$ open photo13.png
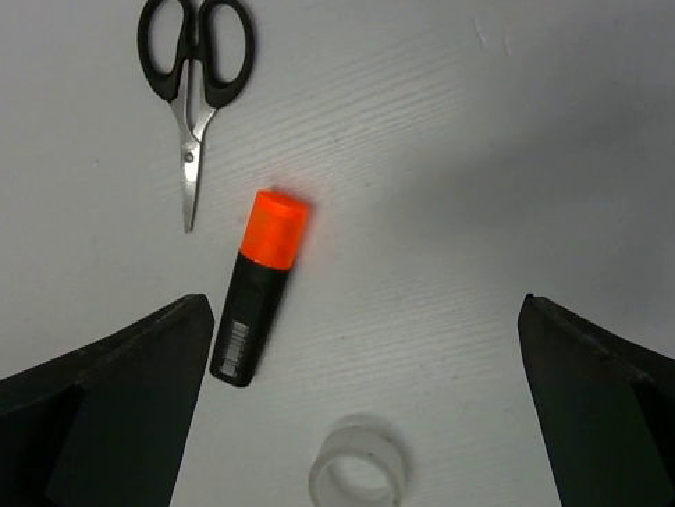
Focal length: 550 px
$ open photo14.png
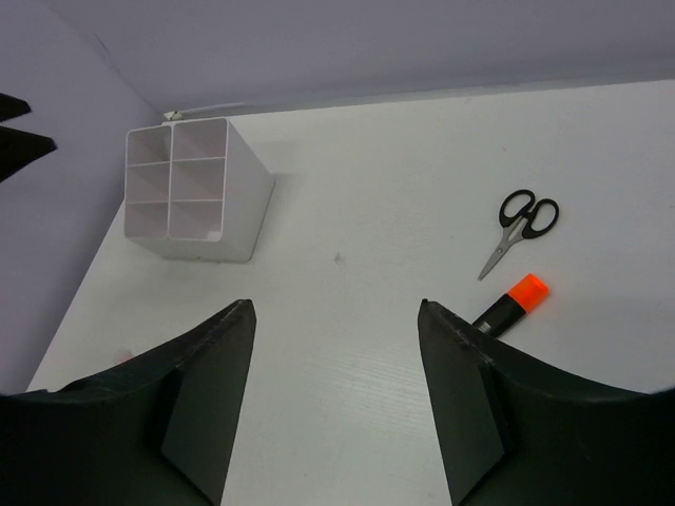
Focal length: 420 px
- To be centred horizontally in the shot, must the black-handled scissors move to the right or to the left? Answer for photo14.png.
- left
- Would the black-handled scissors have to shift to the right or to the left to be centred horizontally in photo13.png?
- right
